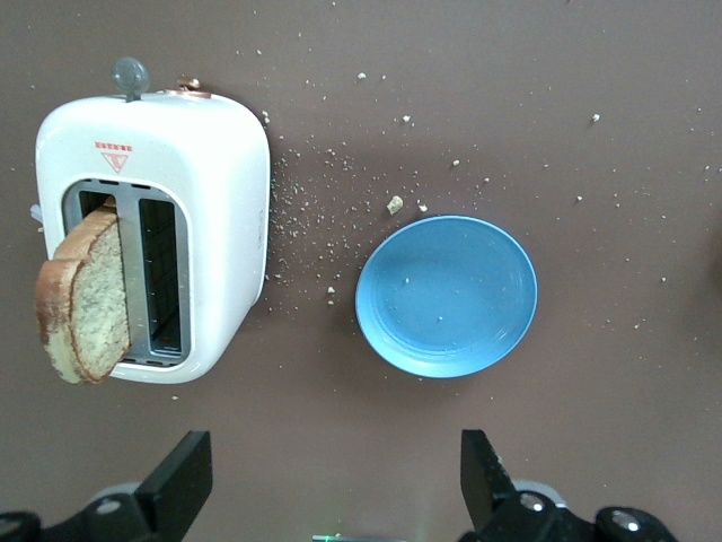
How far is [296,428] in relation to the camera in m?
0.584

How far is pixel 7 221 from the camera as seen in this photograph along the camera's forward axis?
18.68 inches

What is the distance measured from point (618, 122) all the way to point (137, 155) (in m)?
0.428

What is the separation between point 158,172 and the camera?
290 mm

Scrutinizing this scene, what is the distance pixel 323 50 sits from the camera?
40.4 cm

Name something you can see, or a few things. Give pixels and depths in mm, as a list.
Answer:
- blue plate [445,297]: 497 mm
- toaster [226,192]: 320 mm

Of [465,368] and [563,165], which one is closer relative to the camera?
[563,165]

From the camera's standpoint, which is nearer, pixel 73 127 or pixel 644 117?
pixel 73 127

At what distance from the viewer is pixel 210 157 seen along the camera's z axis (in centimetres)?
29.9

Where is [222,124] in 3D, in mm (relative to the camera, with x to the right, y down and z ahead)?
(-109, -116, 334)

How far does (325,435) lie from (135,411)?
25.4 cm

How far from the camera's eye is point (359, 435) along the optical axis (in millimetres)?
587

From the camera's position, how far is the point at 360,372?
21.50 inches

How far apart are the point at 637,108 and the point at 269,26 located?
358mm

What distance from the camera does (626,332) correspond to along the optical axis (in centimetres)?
51.7

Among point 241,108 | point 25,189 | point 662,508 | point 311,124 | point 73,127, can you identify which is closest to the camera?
point 73,127

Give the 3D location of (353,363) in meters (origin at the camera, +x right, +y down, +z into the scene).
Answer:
(-0.014, 0.108, 0.541)

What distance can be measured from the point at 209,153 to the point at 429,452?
0.482 metres
